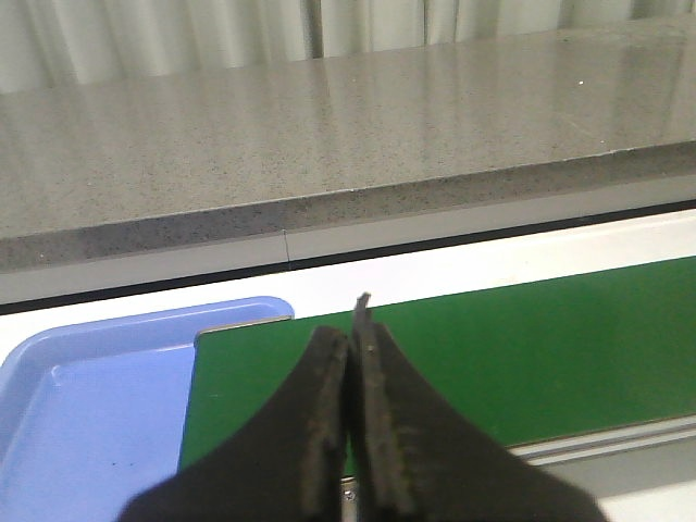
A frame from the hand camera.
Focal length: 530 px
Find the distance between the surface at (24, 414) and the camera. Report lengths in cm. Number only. 45.9
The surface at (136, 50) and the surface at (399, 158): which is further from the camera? surface at (136, 50)
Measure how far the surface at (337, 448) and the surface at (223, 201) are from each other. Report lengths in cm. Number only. 51.8
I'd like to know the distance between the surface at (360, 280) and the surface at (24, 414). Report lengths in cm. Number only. 33.1
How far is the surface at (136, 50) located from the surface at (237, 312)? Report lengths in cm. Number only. 69.5
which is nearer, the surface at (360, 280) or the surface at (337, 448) surface at (337, 448)
